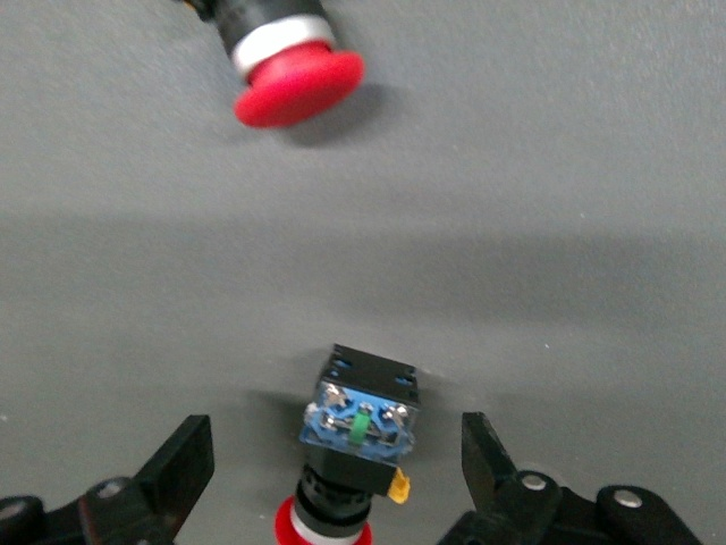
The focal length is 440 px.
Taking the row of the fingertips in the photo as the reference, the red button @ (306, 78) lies above it.
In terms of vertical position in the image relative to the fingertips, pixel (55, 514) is further down.
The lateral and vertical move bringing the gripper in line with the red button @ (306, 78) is 5 mm to the left and 118 mm up.
